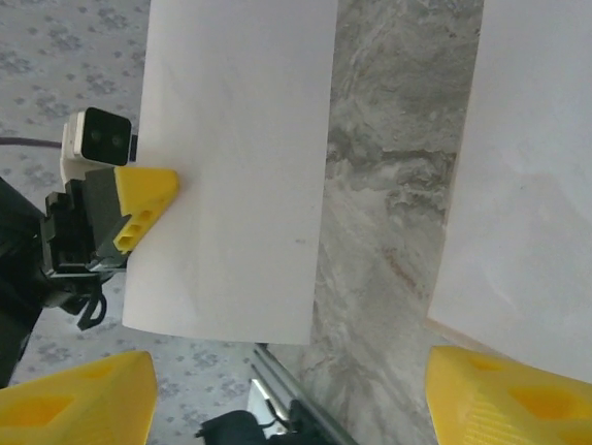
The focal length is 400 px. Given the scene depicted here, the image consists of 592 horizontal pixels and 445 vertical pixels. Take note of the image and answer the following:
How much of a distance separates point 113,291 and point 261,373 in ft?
0.999

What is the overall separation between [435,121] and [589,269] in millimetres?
208

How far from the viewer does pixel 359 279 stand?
498 mm

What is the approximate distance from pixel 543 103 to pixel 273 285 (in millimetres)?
241

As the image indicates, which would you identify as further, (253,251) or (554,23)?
(554,23)

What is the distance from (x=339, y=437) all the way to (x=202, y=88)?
419mm

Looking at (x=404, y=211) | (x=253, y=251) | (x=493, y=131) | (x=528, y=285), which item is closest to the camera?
(x=253, y=251)

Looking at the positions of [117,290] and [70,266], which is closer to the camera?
[70,266]

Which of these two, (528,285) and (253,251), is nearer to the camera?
(253,251)

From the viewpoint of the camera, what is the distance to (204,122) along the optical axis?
10.23 inches

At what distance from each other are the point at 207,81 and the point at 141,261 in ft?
0.423

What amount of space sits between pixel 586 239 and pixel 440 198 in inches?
5.53

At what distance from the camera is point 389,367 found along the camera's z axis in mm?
423

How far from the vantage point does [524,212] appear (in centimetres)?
30.4

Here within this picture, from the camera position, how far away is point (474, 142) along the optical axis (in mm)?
359

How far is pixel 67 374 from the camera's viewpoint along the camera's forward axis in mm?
78

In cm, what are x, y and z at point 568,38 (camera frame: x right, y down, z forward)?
(19.7, -13.3, 29.1)

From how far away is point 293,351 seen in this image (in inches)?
25.18

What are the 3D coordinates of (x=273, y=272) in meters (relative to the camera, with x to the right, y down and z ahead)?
(-0.014, 0.032, 0.260)

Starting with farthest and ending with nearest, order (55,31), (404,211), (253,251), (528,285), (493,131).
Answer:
(55,31)
(404,211)
(493,131)
(528,285)
(253,251)

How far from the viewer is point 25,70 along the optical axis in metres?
0.630

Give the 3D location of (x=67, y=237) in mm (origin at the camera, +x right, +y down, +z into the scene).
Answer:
(-156, 11, 270)

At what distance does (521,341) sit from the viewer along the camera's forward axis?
293 mm
